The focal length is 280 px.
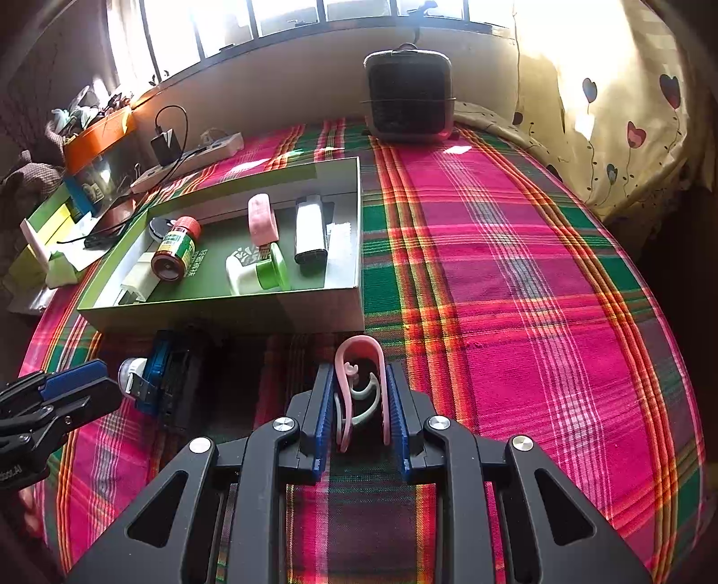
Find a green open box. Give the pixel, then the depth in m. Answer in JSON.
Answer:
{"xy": [225, 317], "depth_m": 0.137}

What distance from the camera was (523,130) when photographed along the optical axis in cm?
40.6

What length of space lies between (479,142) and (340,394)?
39.0cm

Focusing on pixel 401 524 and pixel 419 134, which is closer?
pixel 401 524

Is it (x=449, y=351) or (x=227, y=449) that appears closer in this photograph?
(x=227, y=449)

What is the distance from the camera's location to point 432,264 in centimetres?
17.2

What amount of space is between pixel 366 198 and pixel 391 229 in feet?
0.172

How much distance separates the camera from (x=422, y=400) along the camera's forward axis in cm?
9.2

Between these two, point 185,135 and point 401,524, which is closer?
point 401,524

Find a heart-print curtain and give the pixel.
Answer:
(619, 117)

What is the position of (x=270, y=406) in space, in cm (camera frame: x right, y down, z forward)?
(-4.3, 5.2, 12.6)

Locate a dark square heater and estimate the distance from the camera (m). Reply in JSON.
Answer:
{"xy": [409, 95], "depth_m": 0.269}

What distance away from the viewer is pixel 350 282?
16.9 cm

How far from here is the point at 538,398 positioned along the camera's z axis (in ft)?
0.358

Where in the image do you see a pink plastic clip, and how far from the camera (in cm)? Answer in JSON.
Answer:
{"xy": [359, 387], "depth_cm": 11.8}

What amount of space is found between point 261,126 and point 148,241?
0.397m

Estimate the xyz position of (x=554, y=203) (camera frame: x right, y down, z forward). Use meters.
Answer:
(0.195, -0.096, 0.209)

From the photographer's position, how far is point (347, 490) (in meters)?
0.097

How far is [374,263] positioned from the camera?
0.179 m

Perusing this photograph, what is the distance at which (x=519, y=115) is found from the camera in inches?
15.00

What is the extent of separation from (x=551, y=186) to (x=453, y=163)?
0.119 metres
